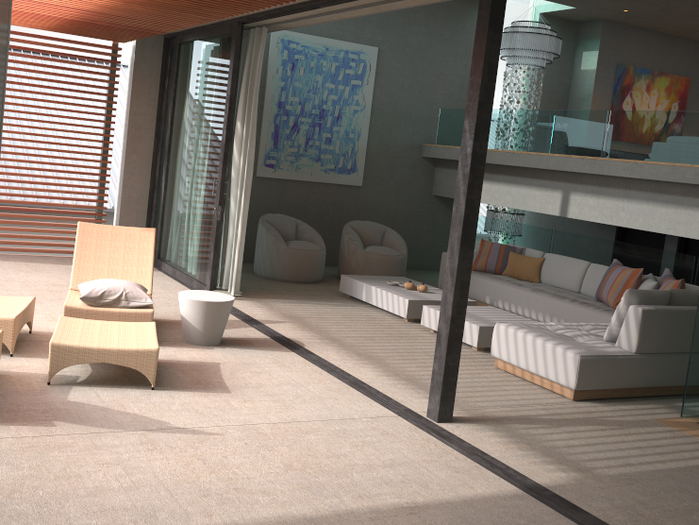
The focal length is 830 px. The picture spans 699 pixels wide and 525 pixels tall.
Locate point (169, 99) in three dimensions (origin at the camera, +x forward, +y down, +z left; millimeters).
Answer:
(10546, -2097, 2323)

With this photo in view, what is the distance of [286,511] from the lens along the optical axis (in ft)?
13.1

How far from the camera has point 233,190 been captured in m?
9.18

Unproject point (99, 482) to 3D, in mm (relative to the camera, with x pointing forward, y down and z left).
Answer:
(4008, 1058, 1203)

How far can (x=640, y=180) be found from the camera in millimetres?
9681

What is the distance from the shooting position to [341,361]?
686 centimetres

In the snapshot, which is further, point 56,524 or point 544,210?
point 544,210

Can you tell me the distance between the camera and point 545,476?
4854 mm

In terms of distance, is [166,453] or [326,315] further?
[326,315]

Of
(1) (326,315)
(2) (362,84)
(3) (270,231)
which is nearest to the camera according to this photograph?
(1) (326,315)

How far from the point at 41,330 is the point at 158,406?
2.01m

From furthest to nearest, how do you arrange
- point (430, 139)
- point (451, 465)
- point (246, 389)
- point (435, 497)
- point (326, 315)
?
point (430, 139) → point (326, 315) → point (246, 389) → point (451, 465) → point (435, 497)

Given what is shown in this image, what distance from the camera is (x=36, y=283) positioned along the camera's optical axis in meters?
8.54

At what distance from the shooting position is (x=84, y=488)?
3925 millimetres

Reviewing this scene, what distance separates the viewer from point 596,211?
1022cm

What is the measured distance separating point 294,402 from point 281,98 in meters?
6.70

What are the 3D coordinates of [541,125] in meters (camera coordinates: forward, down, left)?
(10.93, -1.79, -2.50)

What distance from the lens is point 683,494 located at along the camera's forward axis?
4.86 m

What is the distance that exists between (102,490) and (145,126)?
745 cm

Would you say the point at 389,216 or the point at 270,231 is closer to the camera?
the point at 270,231

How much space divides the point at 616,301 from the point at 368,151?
482cm

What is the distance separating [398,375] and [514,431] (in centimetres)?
128

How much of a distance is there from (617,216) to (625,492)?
5.71 metres
